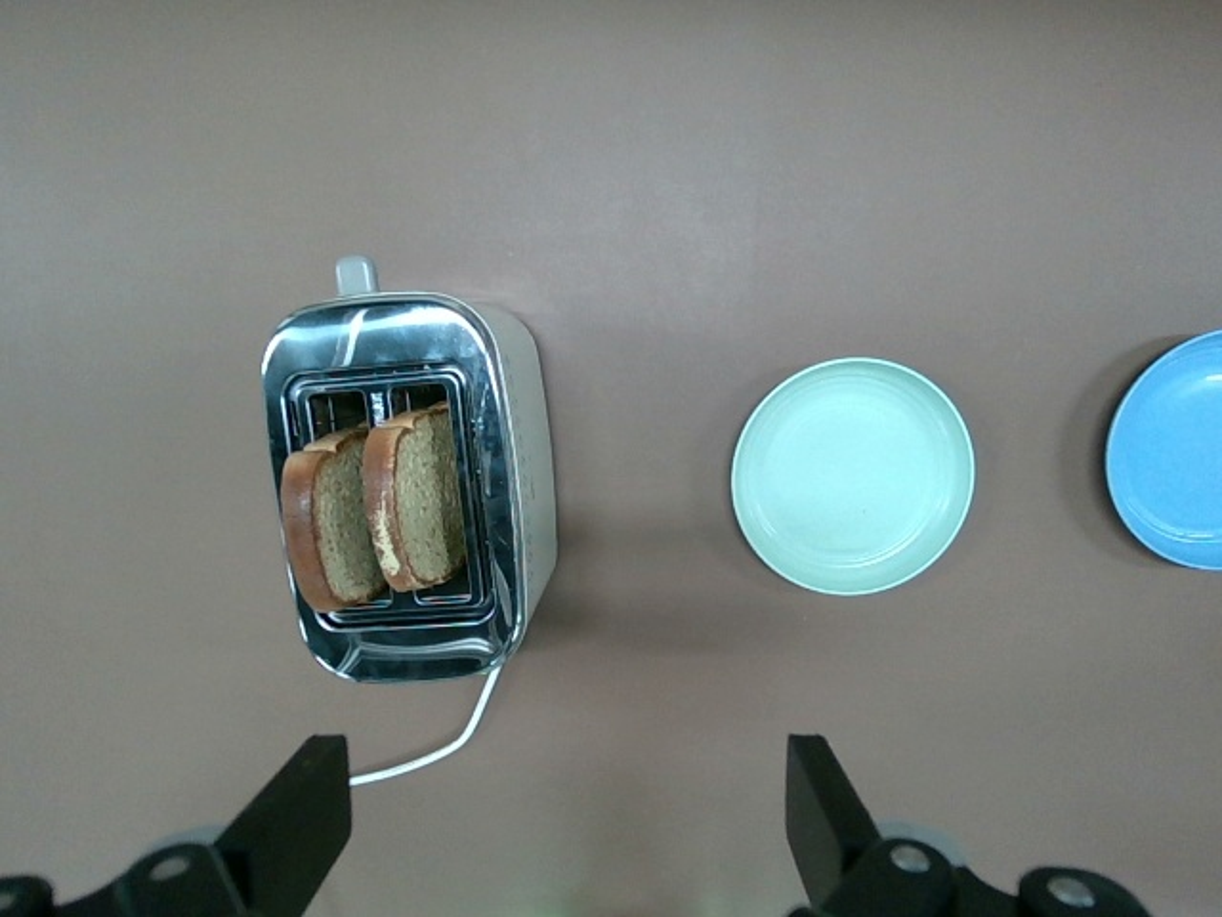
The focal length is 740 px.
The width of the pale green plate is 20.0 cm.
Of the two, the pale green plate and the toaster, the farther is the pale green plate.
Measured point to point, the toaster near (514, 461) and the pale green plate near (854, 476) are 30.7 cm apart.
